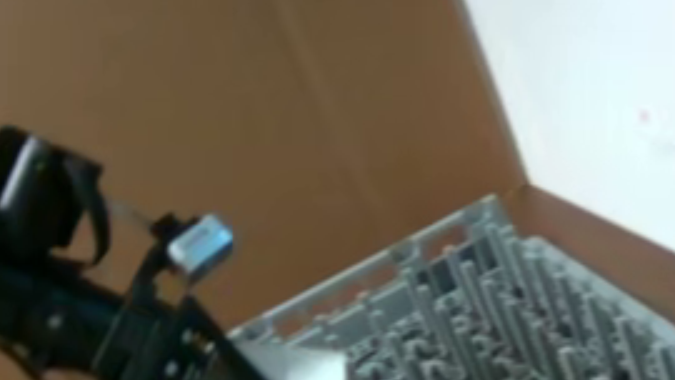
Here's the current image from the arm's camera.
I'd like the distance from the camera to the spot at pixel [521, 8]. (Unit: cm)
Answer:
96.3 cm.
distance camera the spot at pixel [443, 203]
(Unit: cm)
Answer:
113.3 cm.
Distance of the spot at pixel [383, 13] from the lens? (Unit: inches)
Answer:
41.7 in.
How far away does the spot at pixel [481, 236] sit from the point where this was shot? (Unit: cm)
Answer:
91.9 cm.
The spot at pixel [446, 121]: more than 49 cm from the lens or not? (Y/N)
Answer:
Y.
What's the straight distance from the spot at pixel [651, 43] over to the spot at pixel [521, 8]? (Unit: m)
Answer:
0.244 m.
